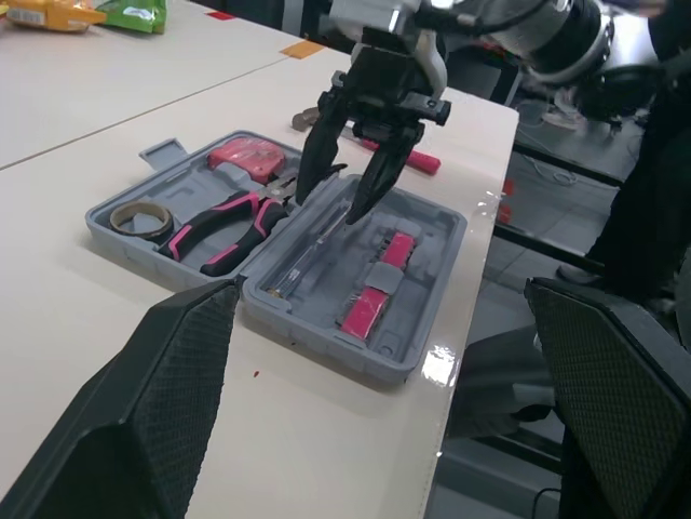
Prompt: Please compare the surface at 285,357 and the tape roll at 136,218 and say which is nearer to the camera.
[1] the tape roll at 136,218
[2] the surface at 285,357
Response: 2

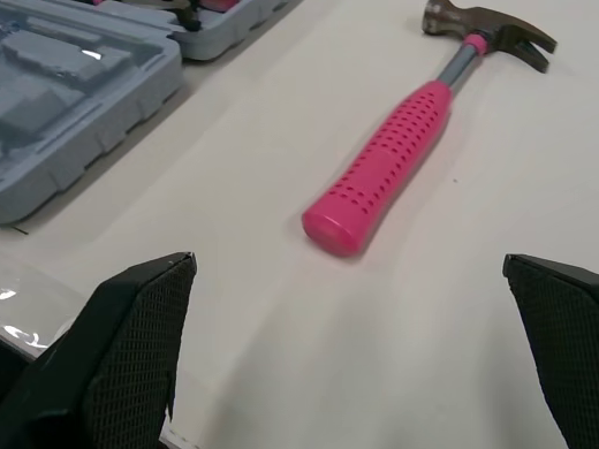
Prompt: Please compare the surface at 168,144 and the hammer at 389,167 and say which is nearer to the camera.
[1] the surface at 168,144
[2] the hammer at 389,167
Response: 2

